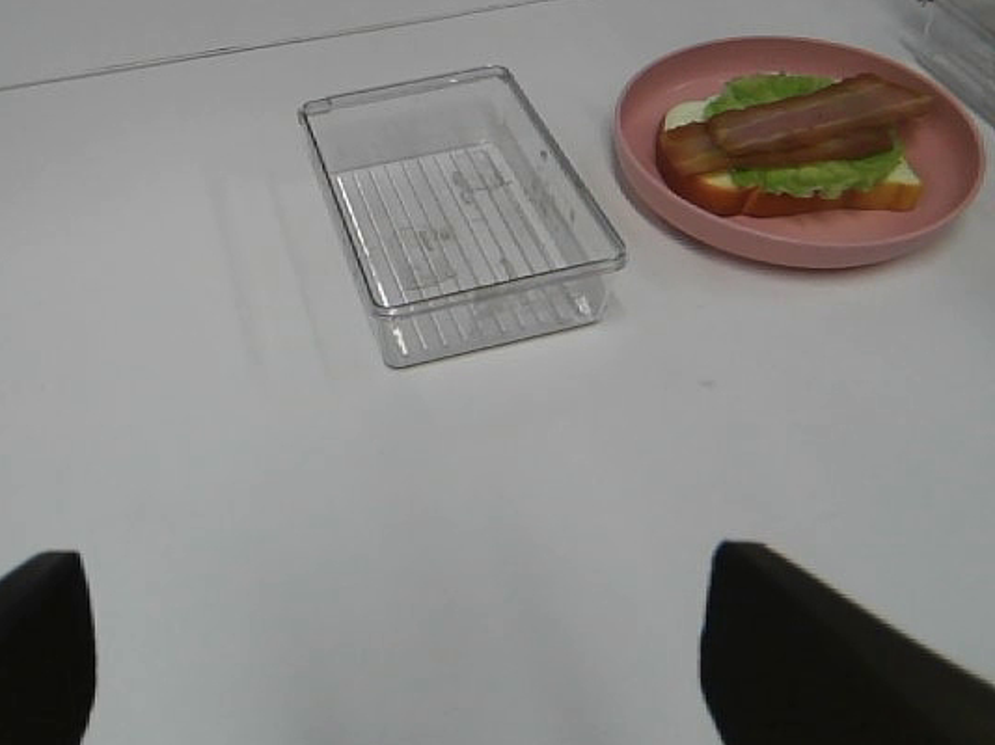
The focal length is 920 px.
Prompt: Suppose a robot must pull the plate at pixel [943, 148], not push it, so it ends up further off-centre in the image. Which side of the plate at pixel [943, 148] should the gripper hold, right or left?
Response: right

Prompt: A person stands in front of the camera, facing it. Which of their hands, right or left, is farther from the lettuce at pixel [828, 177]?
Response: right

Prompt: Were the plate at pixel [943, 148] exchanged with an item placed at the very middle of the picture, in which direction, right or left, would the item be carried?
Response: right

